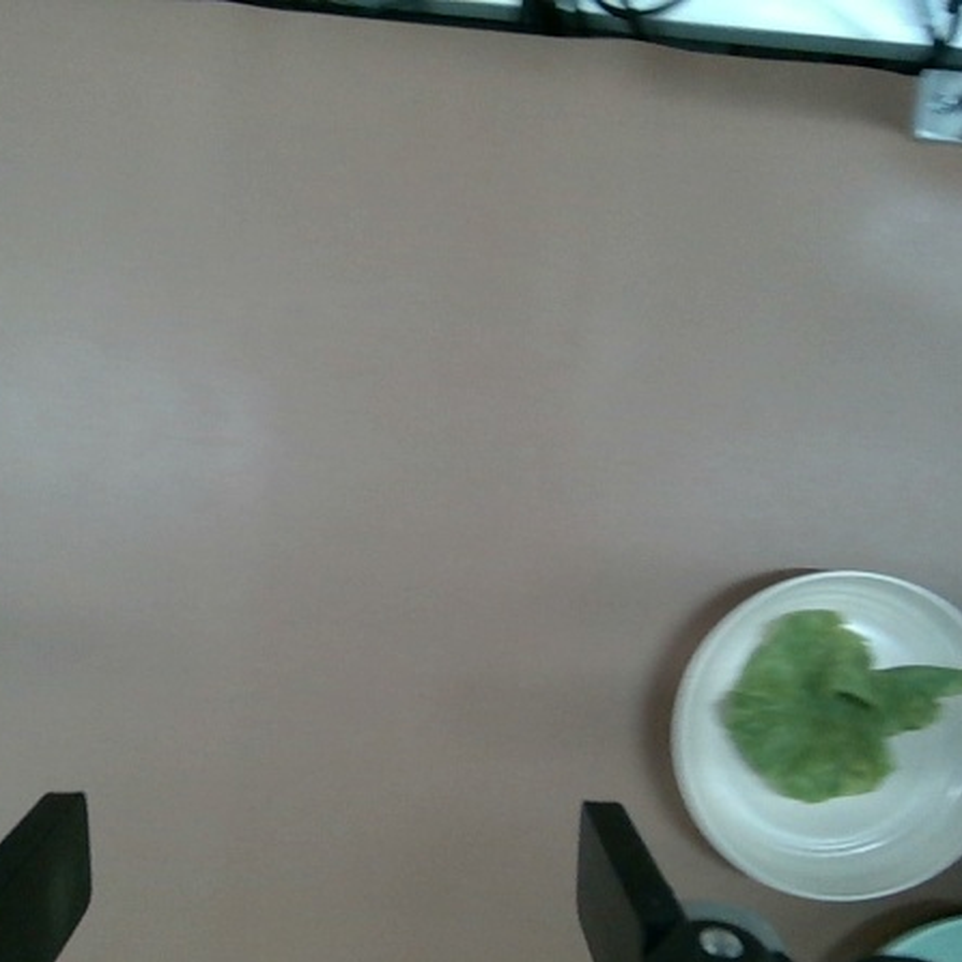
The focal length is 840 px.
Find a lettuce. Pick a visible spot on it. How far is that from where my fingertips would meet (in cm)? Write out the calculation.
Where the fingertips would meet: at (335, 841), depth ~ 16.4 cm
Lettuce: at (816, 700), depth ~ 50.1 cm
Forward = object depth - fingertip depth = 50.1 - 16.4 = 33.7 cm
Right of the fingertips ~ 26.9 cm
Down from the fingertips ~ 4.3 cm
Straight-line distance = sqrt(forward**2 + right**2 + down**2) = sqrt(33.7**2 + 26.9**2 + 4.3**2) = 43.3 cm
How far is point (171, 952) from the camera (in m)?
0.53
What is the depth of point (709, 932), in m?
0.11
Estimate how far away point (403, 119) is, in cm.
51.3
